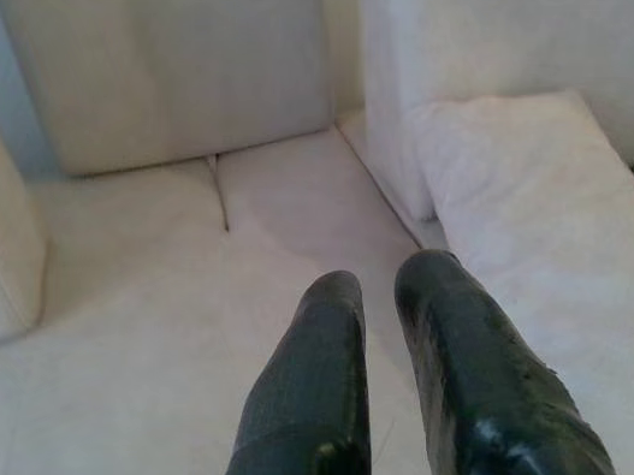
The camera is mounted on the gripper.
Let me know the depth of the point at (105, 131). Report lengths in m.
That's 0.94 m.

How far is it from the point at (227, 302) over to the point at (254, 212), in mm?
About 223 mm, straight-line.

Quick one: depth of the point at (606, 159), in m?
Roughly 0.60 m from the viewpoint.

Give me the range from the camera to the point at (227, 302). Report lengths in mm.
704 mm, roughly.

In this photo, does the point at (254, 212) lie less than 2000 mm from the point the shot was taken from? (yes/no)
Yes

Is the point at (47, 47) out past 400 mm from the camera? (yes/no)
Yes

